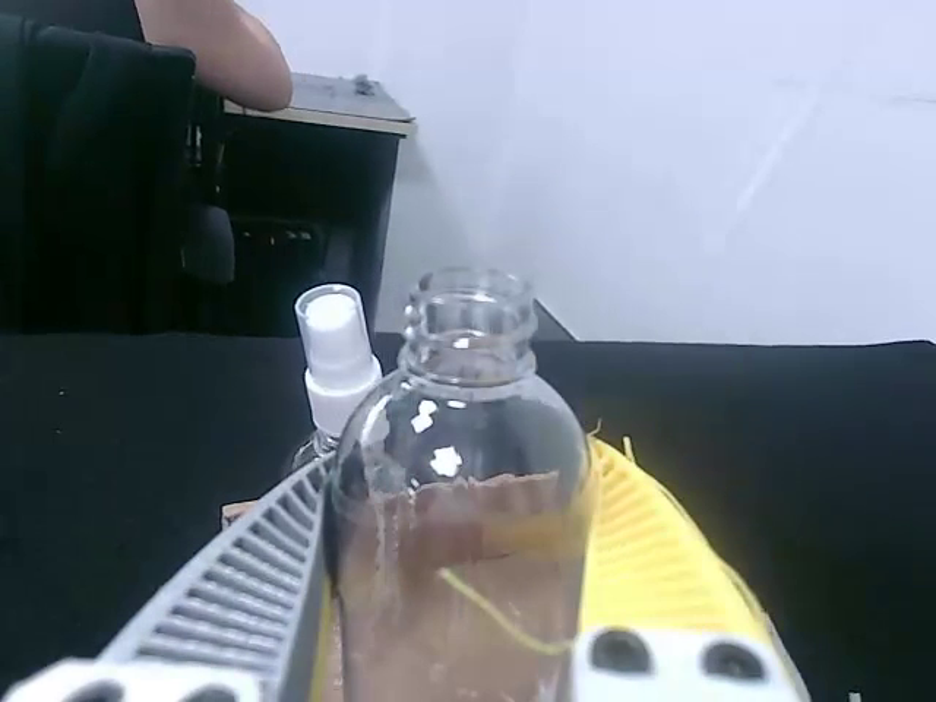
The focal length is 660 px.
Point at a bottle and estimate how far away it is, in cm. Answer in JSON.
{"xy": [459, 503], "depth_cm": 9.5}
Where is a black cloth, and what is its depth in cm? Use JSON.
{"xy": [797, 452], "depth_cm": 47.0}
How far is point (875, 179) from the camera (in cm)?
72.3
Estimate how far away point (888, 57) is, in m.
0.712
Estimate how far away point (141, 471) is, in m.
0.338
